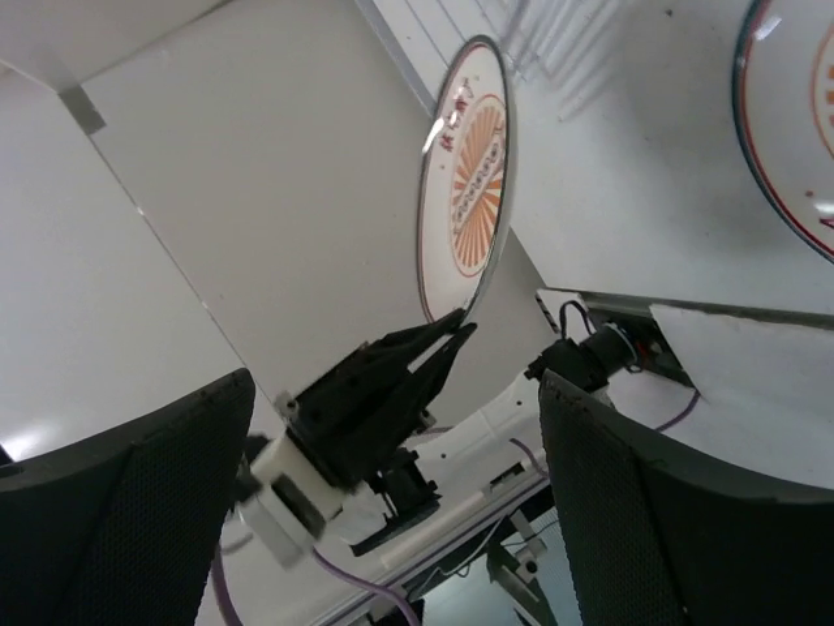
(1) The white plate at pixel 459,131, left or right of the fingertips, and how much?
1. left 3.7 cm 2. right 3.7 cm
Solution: 2
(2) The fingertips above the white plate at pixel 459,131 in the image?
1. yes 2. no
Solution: 2
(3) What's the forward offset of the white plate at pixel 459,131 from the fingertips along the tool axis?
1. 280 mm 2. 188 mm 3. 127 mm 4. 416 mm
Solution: 1
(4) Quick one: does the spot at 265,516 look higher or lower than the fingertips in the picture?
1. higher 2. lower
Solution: 2
